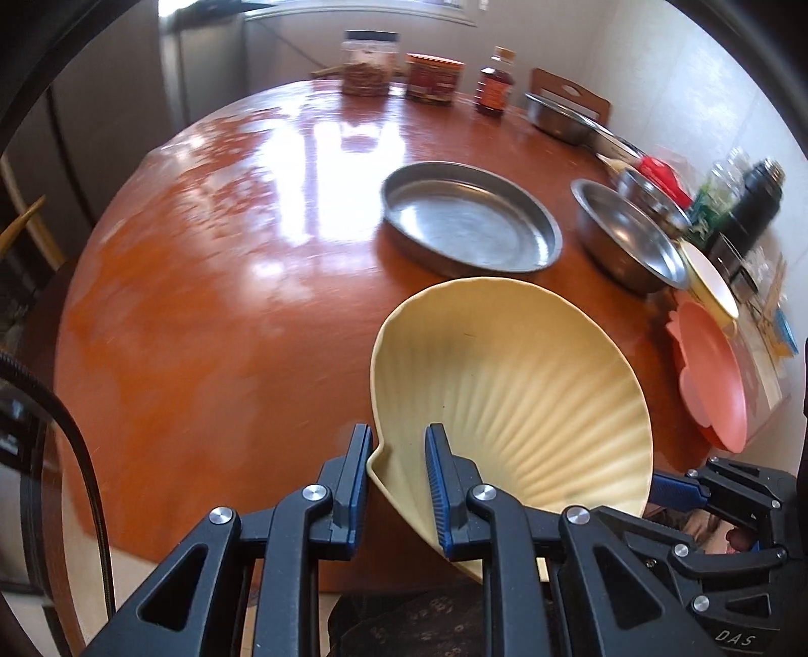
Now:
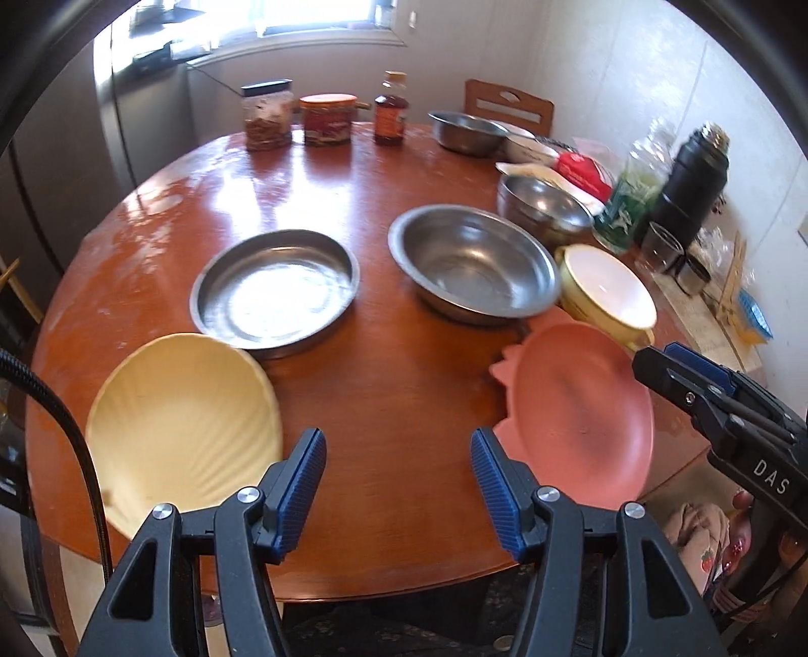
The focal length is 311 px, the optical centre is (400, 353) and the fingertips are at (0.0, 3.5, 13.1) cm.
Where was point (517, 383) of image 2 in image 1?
[683, 340]
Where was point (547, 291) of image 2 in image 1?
[683, 273]
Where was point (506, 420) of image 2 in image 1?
[685, 369]
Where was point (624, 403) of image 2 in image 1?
[726, 376]
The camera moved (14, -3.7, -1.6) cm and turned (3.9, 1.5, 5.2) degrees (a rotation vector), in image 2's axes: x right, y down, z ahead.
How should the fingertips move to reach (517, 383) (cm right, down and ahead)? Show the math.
Match in image 1: (683, 340)
Lens distortion: too large to triangulate
Estimated depth ≈ 18.7 cm
Right of the camera ≈ 7.4 cm
Down from the camera ≈ 1.9 cm
Offset = (right, down, depth) - fingertips = (7.4, 1.9, 18.7) - (0.0, 3.5, 13.1) = (7.4, -1.6, 5.6) cm
If I closed now, would that point be between the fingertips? no
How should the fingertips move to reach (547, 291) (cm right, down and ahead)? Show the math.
Match in image 1: (683, 273)
Lens distortion: too large to triangulate
Estimated depth ≈ 22.5 cm
Right of the camera ≈ 11.7 cm
Down from the camera ≈ -4.9 cm
Offset = (right, down, depth) - fingertips = (11.7, -4.9, 22.5) - (0.0, 3.5, 13.1) = (11.7, -8.4, 9.4) cm
If I closed now, would that point be between the fingertips? no
